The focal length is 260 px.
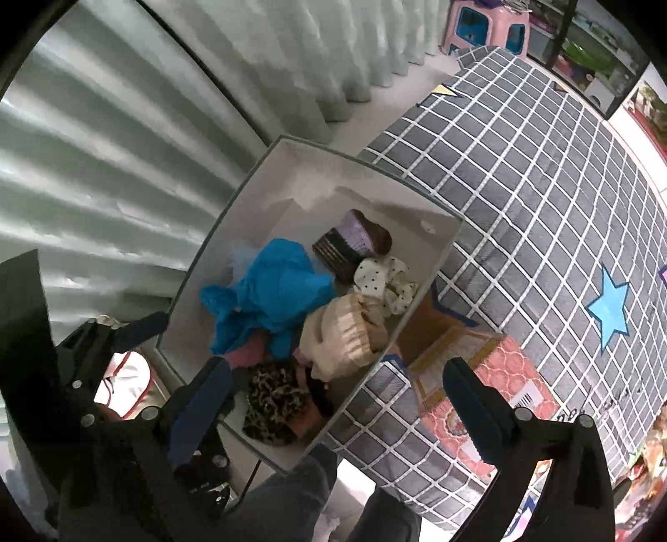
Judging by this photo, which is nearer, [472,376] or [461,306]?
[472,376]

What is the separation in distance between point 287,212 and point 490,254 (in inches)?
10.41

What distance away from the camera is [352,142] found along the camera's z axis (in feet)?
3.015

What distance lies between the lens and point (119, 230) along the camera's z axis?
1.778 ft

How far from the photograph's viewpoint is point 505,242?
26.5cm

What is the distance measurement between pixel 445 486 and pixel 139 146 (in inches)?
35.36

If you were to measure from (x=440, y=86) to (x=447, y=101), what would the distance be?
4.1 cm

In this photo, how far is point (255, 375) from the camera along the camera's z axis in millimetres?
256

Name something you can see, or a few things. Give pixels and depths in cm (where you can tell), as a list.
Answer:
- red patterned carton (480,375)
- grey checked cover (521,188): 26.4 cm

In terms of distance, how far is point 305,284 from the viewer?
23.5 centimetres

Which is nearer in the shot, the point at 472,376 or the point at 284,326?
the point at 472,376

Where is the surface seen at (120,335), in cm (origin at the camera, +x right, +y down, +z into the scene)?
(-15.4, 3.6, 13.3)

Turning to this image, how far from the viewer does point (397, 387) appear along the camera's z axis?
10.86 inches

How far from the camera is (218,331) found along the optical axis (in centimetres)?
24.7

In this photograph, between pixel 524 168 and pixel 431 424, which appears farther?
pixel 524 168

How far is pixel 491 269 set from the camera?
0.877 feet

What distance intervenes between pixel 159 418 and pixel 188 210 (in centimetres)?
85.5

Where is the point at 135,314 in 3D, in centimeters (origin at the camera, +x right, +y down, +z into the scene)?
(-77.1, 11.4, 76.3)
